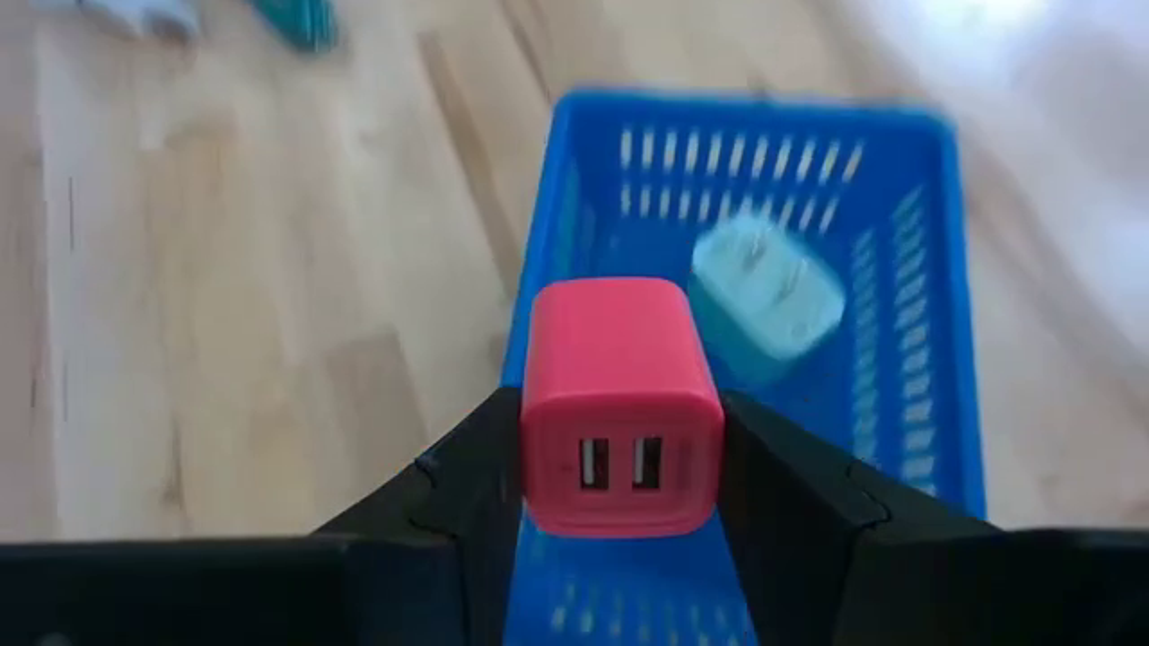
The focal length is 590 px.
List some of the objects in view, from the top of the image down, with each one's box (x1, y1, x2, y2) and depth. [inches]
- blue plastic basket: [503, 90, 984, 646]; 8.0 in
- white object: [691, 214, 846, 362]; 6.6 in

